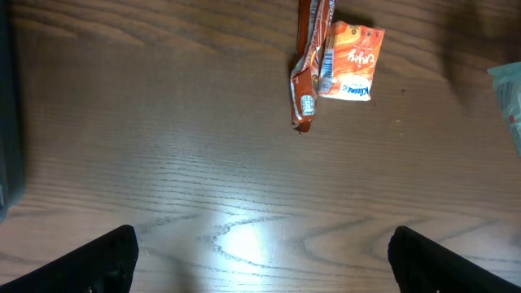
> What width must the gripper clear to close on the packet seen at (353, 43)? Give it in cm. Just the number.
5
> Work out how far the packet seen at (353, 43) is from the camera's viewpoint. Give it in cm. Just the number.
26
